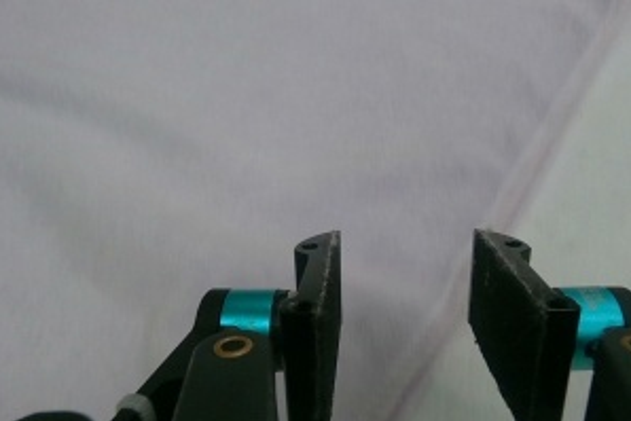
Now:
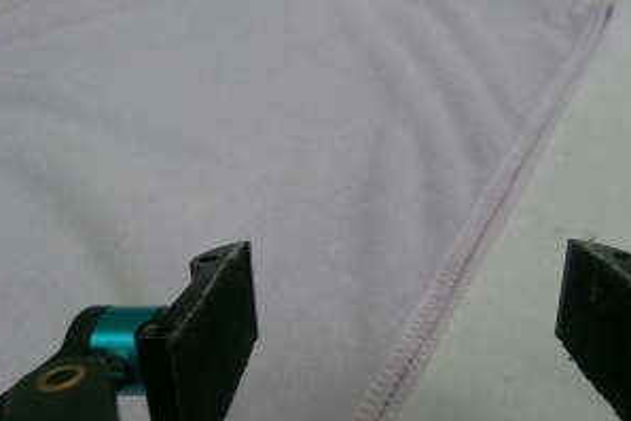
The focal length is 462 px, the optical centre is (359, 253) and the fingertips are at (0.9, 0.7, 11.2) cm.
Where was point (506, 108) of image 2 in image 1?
[526, 94]
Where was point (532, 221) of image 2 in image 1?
[542, 234]
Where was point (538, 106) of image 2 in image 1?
[563, 89]
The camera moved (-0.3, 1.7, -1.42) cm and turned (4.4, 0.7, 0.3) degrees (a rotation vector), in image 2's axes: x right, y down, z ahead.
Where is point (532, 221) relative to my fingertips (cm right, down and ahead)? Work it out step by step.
In image 1: (542, 234)
Lens distortion: small
With the camera's turn undone = (542, 234) rotated by (-4.4, -0.7, -0.3) degrees = (535, 269)
Shift in y = 269 − 221 = 48 px
Pixels from centre = 269 − 253 = 16 px
Depth = (focal length × move down − pixels from centre × move ahead) ÷ shift = (462 × 1.7 − 16 × (-1.42)) ÷ 48 = (785.4 − (-22.72)) ÷ 48 = 808.12 ÷ 48 = 16.8 cm
Right of the camera = (x − centre x) × depth ÷ focal length = (532 − 359) × 16.8 ÷ 462 = 6.3 cm
Down from the camera = (y − centre y) × depth ÷ focal length = (221 − 253) × 16.8 ÷ 462 = -1.2 cm
From the fingertips = (right, down, depth) − fingertips = (6.3, -1.2, 16.8) − (0.9, 0.7, 11.2) = (5.4, -1.9, 5.6) cm
Would closing now pinch that exact spot? no
